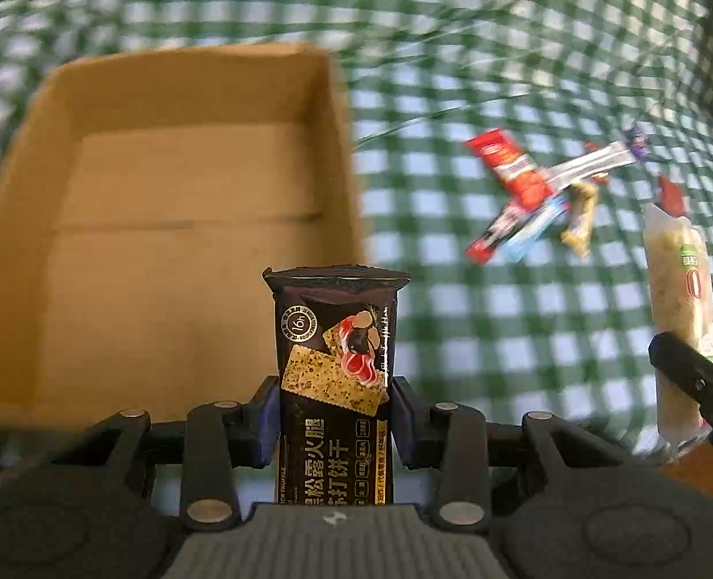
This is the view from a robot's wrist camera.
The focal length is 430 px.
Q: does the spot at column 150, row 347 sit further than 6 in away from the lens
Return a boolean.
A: true
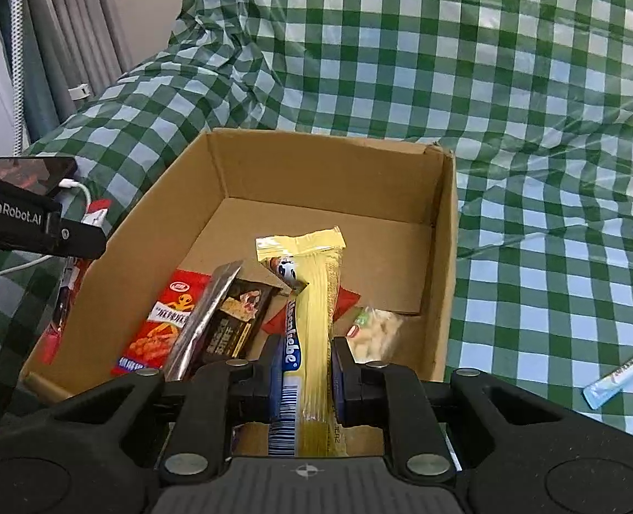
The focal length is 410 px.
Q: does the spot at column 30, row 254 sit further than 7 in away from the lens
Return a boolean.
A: true
